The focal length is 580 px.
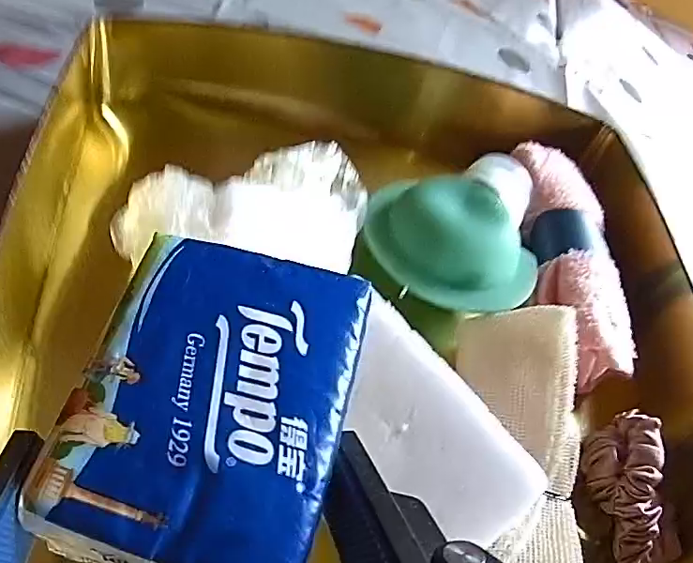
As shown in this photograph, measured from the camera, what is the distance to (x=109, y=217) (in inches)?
8.47

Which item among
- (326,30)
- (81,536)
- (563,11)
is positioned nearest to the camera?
(81,536)

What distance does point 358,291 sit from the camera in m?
0.123

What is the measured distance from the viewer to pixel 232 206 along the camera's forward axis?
17.9cm

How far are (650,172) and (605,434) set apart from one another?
26.2cm

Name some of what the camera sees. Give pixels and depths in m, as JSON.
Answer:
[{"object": "pink towel", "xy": [585, 290], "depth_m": 0.223}, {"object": "green hat", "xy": [443, 247], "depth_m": 0.212}, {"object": "gold-lined box", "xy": [45, 214], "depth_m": 0.182}, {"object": "pink scrunchie", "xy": [629, 477], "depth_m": 0.195}, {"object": "blue Tempo tissue pack", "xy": [213, 411], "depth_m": 0.099}, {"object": "beige strap", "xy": [523, 374], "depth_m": 0.193}]

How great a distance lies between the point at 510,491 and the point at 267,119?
0.199 m

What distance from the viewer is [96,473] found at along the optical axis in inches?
3.40

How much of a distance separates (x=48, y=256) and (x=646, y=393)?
27.5 cm

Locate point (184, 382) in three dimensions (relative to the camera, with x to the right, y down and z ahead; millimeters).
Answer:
(-29, 19, 101)

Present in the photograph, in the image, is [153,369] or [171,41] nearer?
[153,369]

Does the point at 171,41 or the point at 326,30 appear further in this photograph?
the point at 326,30

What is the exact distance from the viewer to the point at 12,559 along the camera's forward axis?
77 millimetres

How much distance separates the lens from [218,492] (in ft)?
0.299

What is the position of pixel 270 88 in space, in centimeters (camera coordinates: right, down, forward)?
(-3.3, -9.1, 26.2)

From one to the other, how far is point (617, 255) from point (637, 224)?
2.0 cm

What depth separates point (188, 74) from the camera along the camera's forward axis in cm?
24.9

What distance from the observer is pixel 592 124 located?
0.290 meters
